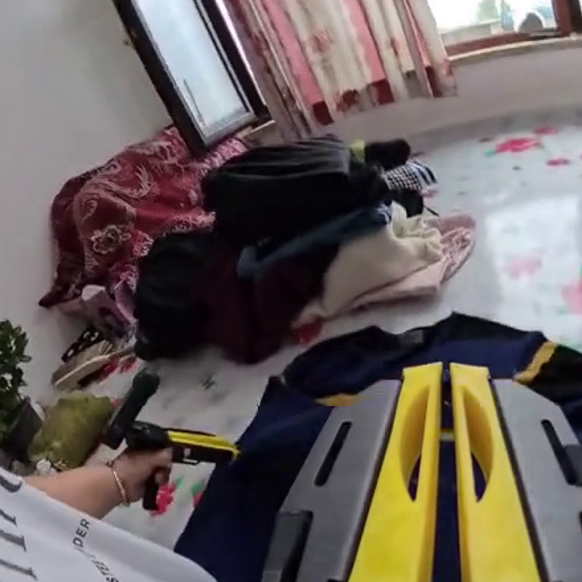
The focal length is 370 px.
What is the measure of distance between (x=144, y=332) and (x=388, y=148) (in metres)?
0.951

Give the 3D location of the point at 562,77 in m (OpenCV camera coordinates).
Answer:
(1.343, -1.311, 1.554)

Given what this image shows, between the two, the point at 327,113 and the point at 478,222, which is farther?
the point at 327,113

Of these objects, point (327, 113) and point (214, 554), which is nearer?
point (214, 554)

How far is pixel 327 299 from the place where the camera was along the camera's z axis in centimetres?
94.1

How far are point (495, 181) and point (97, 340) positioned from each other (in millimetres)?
1866

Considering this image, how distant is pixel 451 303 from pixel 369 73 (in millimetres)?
1802

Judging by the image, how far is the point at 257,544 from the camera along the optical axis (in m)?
0.534

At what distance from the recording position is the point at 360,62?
6.573 ft

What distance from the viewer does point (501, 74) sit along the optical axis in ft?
5.623

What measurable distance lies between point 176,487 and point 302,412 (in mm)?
348

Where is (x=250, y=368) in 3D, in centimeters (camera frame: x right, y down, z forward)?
(-11.0, 19.5, 97.8)

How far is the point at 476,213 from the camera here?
3.533ft

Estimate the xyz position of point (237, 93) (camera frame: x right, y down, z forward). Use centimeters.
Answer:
(-46.8, -140.8, 261.3)

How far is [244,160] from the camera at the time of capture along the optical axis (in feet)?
3.261

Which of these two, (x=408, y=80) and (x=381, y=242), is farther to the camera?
(x=408, y=80)

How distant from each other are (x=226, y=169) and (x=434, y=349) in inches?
26.92

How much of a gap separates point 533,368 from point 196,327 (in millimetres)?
939

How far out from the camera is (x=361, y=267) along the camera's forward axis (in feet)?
2.866

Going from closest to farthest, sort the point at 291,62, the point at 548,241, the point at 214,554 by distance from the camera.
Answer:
the point at 214,554, the point at 548,241, the point at 291,62

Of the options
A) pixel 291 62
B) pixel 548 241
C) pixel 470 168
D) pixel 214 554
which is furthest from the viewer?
pixel 291 62

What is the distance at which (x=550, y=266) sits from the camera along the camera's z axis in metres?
0.712

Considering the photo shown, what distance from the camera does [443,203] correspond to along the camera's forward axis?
4.115 ft
